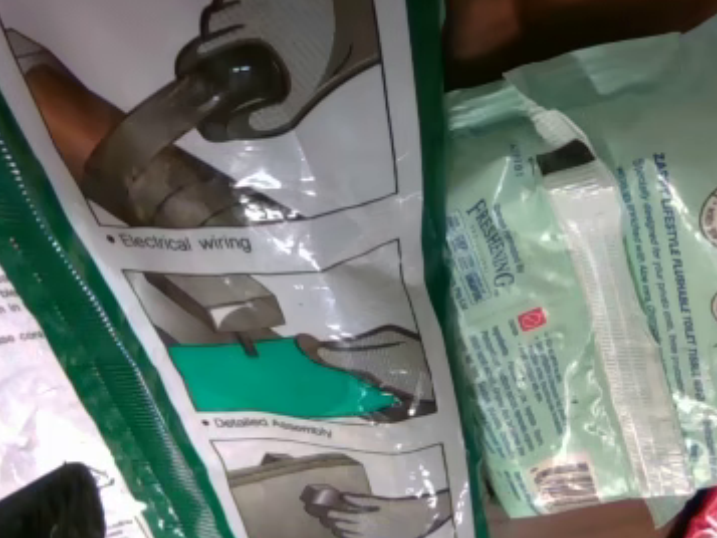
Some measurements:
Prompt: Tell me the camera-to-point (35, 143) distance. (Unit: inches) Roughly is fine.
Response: 4 inches

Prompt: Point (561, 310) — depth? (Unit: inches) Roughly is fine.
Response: 5 inches

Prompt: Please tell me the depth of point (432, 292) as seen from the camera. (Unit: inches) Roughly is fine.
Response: 5 inches

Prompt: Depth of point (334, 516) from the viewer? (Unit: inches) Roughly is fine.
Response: 6 inches

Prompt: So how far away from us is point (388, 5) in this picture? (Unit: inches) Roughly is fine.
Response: 4 inches

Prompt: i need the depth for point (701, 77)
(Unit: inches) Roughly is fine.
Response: 4 inches

